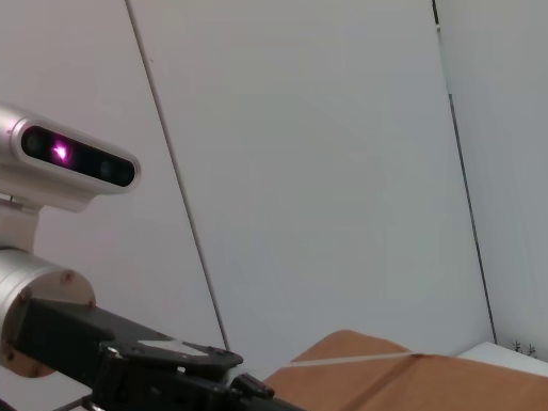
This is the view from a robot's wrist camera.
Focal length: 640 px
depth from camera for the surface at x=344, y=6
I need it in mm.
Around 803 mm.

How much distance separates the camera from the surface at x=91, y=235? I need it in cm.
Around 69.6 cm.

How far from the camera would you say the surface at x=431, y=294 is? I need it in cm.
Around 91.7 cm.

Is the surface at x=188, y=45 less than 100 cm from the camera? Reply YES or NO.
YES.

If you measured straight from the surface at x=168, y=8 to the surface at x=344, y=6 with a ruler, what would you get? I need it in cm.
Around 22.7 cm.

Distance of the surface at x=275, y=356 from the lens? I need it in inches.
Around 32.1 in.

